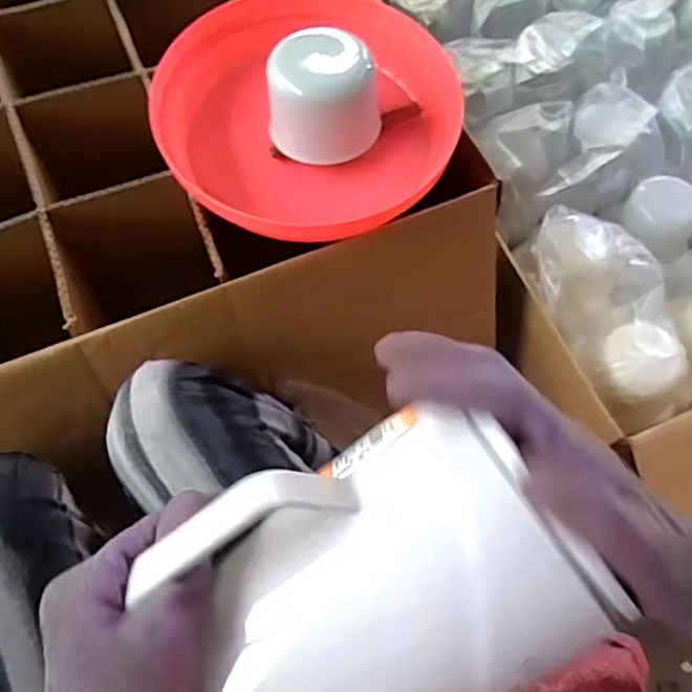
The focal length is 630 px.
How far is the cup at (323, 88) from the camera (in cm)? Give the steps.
Opposite edges: (322, 27), (322, 166)
Real size ≈ 10.4 cm
Apparent size = 166 - 27 = 139 px
Depth = focal length · real size / apparent size = 630 · 10.4 / 139 = 47.1 cm
